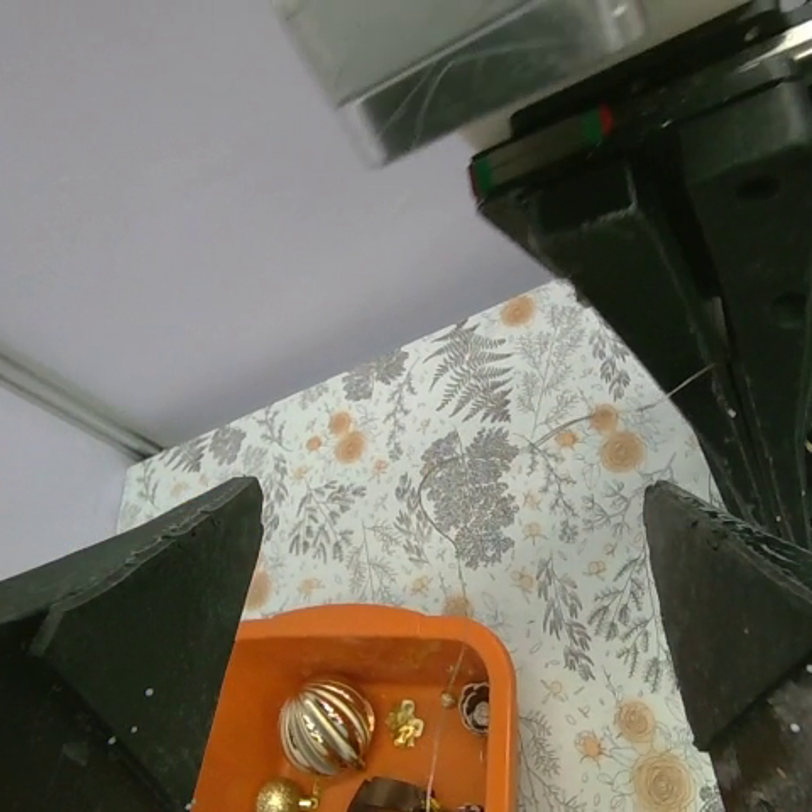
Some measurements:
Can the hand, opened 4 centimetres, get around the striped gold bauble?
No
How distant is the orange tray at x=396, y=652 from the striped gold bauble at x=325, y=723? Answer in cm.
7.9 centimetres
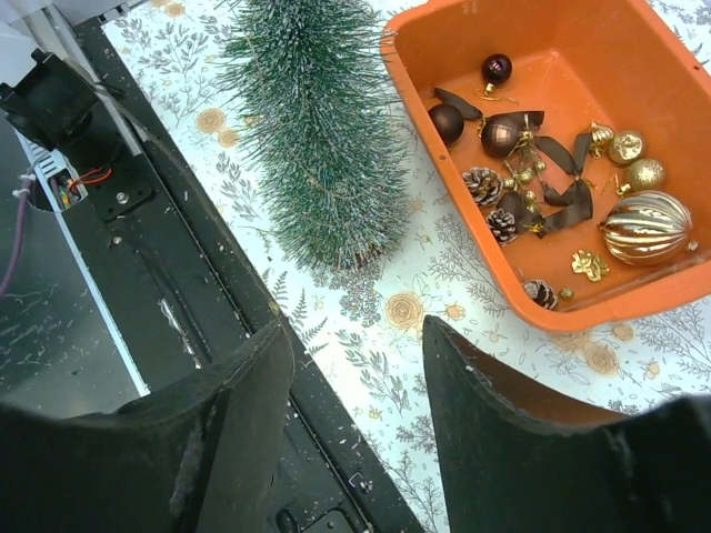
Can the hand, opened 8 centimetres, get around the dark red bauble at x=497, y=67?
Yes
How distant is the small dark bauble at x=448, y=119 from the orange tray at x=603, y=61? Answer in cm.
20.3 centimetres
